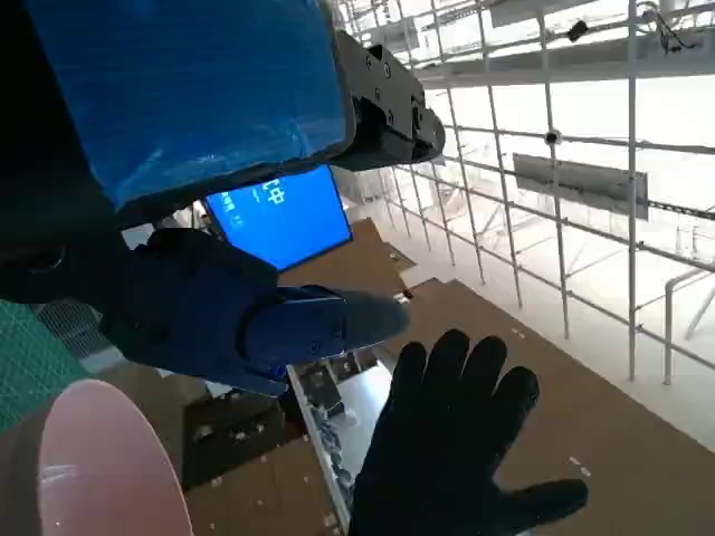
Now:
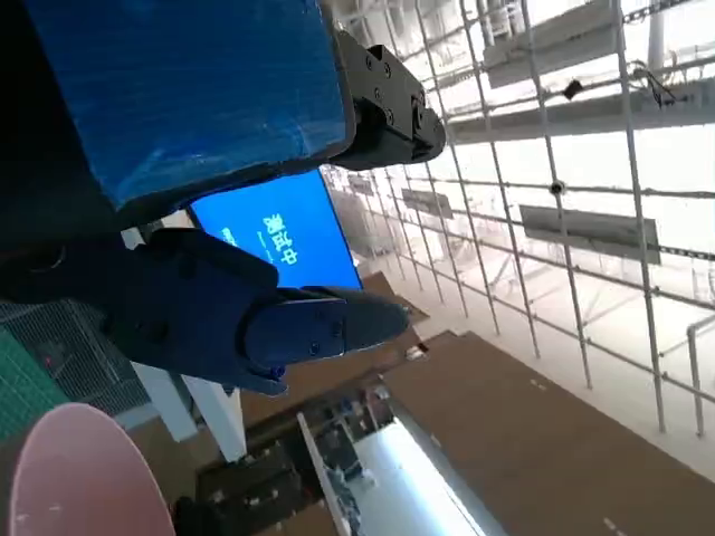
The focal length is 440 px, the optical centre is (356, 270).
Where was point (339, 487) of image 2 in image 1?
[322, 424]
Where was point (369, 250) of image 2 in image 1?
[358, 195]
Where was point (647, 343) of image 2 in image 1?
[626, 296]
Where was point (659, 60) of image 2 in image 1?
[671, 2]
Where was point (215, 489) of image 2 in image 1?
[202, 424]
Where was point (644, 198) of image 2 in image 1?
[638, 150]
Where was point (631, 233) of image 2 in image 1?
[622, 187]
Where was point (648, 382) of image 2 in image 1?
[623, 333]
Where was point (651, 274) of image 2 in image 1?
[638, 228]
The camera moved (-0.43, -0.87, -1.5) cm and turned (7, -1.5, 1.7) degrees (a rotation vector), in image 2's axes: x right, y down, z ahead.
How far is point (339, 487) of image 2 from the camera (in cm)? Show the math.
Match in image 1: (322, 424)
Lens distortion: small
Corrected for the turn = (322, 424) rotated by (-7, 1.5, -1.7) degrees = (338, 488)
Disparity in x = 338 - 339 = -1 px, too small to triangulate
Estimated depth ≈ 274.1 cm
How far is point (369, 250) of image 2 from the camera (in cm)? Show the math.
Match in image 1: (358, 195)
Lens distortion: small
Corrected for the turn = (358, 195) rotated by (-7, 1.5, -1.7) degrees = (368, 249)
Disparity in x = 368 - 369 = -1 px, too small to triangulate
Estimated depth ≈ 631.3 cm
